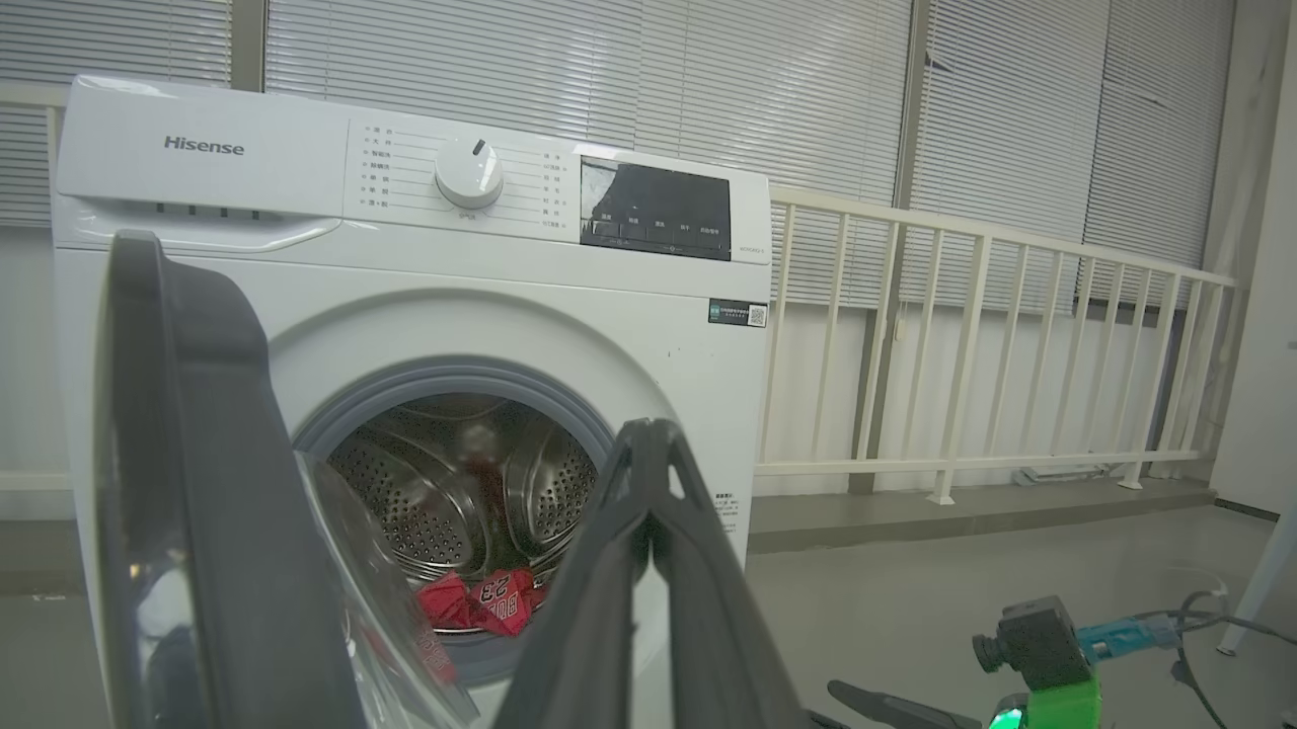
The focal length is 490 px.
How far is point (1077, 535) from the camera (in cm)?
175.2
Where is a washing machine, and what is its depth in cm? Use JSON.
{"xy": [502, 281], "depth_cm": 43.3}
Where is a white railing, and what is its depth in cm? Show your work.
Location: (1132, 269)
Opposite edges: (968, 469), (1004, 227)
Span in the image = √((1004 - 968)² + (469 - 227)²) = 245 px
Real span ≈ 88.2 cm
Distance = focal length · real span / span in the image = 490 · 88.2 / 245 = 176.4 cm
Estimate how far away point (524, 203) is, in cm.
42.7
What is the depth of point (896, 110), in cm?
163.7
